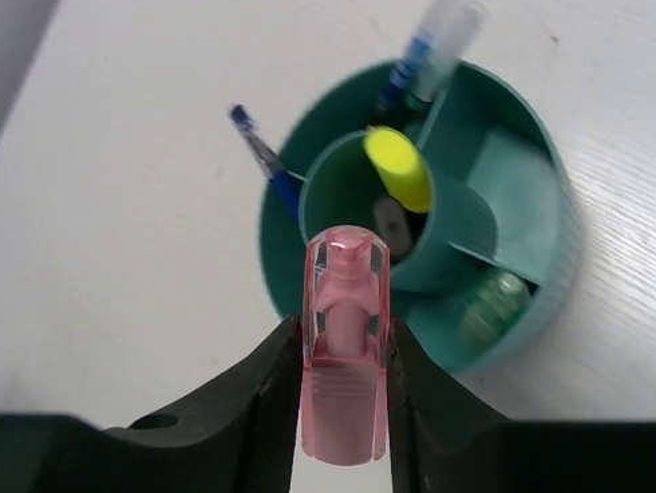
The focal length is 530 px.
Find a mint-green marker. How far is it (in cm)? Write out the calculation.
Pixel: (492, 311)
Opposite edges: (474, 295), (510, 326)
Size in pixels = √((510 − 474)² + (326 − 295)²) = 48 px
Real size ≈ 1.9 cm
Depth = focal length × real size ÷ size in pixels = 530 × 1.9 ÷ 48 = 21.0 cm
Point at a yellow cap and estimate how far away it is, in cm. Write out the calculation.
Pixel: (399, 169)
Opposite edges: (377, 127), (427, 212)
Size in pixels = √((427 − 377)² + (212 − 127)²) = 99 px
Real size ≈ 3.8 cm
Depth = focal length × real size ÷ size in pixels = 530 × 3.8 ÷ 99 = 20.3 cm
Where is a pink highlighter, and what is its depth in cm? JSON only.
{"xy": [344, 401], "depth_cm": 15.2}
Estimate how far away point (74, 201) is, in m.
0.50
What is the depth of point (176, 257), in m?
0.43
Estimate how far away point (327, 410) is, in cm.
15.4
